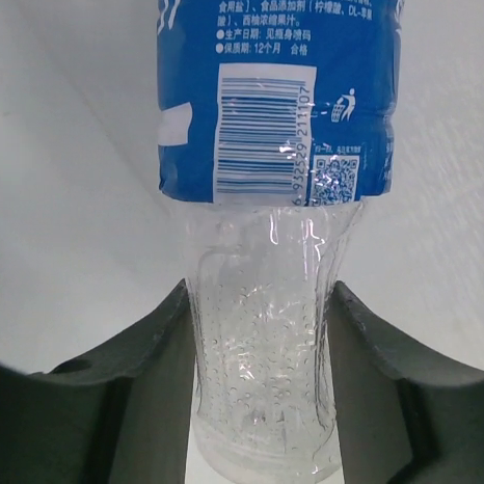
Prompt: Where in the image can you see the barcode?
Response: <261, 126>

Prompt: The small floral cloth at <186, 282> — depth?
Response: I'd need a view that shows the small floral cloth, and this one doesn't.

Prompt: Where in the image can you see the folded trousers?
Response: I don't see any folded trousers in this image.

